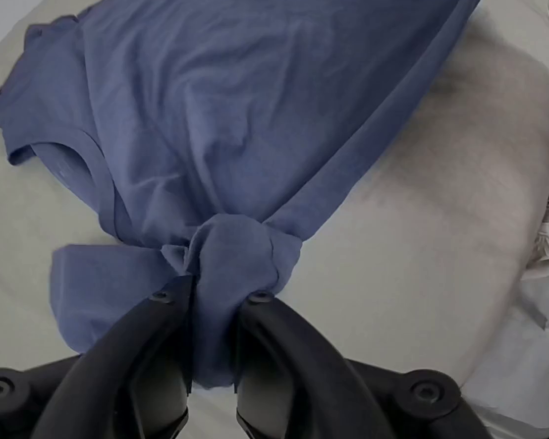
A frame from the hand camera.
**Tell me the distance between the surface at (32,326) and the surface at (391,261). [metres] Just the number.**
0.265

**Estimate the distance between the camera and the surface at (120,81). [metres] Just the number.**
0.201

**Report the point-to-point distance between the surface at (399,24) and the surface at (394,36). [metres] Just the number.**
0.021

**How far into the scene is the surface at (217,50), counting from the camera in metres? Just the number.**
0.200

**What's the length of the vector from the surface at (120,81) to the surface at (217,50) in metres? Just the number.**
0.094

**Which would the camera see as farther away: the surface at (391,261) or the surface at (394,36)?**
surface at (394,36)

